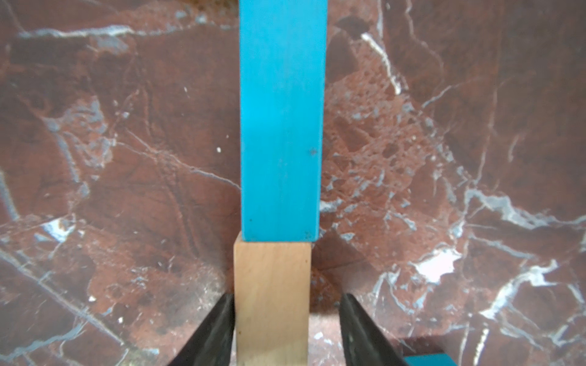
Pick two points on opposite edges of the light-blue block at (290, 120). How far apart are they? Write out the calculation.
Real span ≈ 2.9 cm
Edge pixels: (240, 120), (322, 120)
Span in the image = 322 − 240 = 82 px
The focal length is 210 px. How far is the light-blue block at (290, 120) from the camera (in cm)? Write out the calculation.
Distance = focal length × real span ÷ span in the image = 210 × 2.9 ÷ 82 = 7.4 cm
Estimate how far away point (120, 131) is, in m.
0.085
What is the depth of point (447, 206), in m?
0.095
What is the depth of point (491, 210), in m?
0.096
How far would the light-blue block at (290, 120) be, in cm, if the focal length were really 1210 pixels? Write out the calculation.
Distance = focal length × real span ÷ span in the image = 1210 × 2.9 ÷ 82 = 42.8 cm
